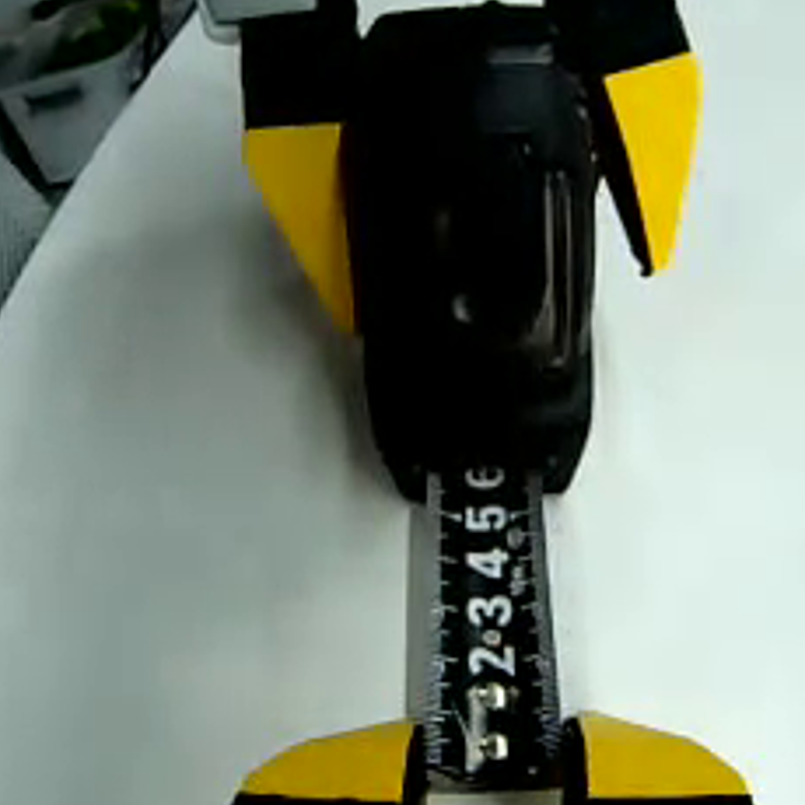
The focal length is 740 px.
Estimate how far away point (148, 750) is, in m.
0.126
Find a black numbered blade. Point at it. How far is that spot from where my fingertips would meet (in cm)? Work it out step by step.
Where the fingertips would meet: pixel (511, 690), depth ≈ 12.5 cm
Black numbered blade: pixel (491, 680), depth ≈ 12.1 cm
Forward = object depth − fingertip depth = 12.1 − 12.5 = -0.4 cm
Right of the fingertips ≈ -0.4 cm
Down from the fingertips ≈ -0.4 cm
Straight-line distance = √(forward² + right² + down²) = √((-0.4)² + (-0.4)² + (-0.4)²) = 0.7 cm
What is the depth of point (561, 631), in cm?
14.4
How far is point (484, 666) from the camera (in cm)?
12.3
